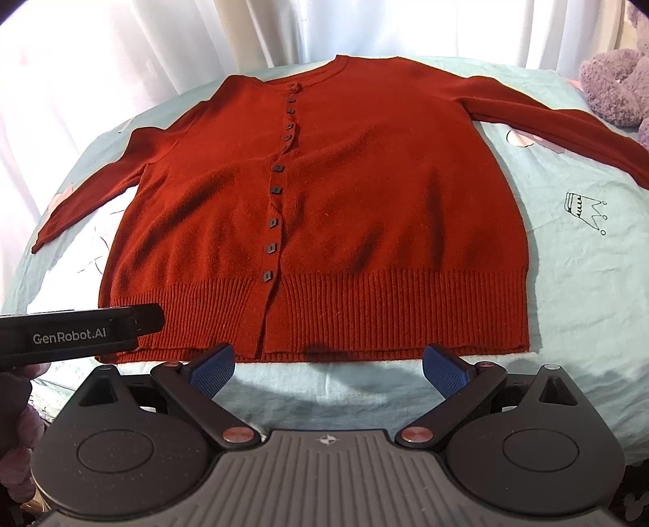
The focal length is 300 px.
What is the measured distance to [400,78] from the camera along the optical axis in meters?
0.404

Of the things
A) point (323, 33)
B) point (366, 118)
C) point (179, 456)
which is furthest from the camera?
point (323, 33)

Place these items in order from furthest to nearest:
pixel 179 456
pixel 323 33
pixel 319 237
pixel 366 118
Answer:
pixel 323 33 > pixel 366 118 > pixel 319 237 > pixel 179 456

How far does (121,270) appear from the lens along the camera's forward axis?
28.7cm

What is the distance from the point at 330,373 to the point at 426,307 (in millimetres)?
88

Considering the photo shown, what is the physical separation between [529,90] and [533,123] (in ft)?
0.451

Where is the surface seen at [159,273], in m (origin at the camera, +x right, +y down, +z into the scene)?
(-0.179, 0.005, 0.279)

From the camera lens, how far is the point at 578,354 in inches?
6.82

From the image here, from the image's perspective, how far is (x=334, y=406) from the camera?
0.653 feet

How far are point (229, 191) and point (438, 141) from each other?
0.816 feet

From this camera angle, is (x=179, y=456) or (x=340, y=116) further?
(x=340, y=116)

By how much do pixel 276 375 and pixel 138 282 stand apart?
7.61 inches

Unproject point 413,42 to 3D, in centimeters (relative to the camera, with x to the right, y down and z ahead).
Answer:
(17.5, -47.4, 47.7)

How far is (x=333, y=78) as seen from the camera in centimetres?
43.4

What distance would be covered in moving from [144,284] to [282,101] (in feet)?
1.093

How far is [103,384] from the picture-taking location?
0.231ft

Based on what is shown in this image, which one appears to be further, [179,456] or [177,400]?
[177,400]

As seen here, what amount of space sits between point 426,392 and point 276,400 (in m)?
0.110

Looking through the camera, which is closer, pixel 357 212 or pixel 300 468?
pixel 300 468

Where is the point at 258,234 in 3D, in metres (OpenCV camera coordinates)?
(-0.070, -0.034, 0.285)

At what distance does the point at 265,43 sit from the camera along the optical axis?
18.45 inches

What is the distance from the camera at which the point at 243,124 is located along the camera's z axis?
39.9 centimetres

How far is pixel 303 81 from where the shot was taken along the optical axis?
0.438m
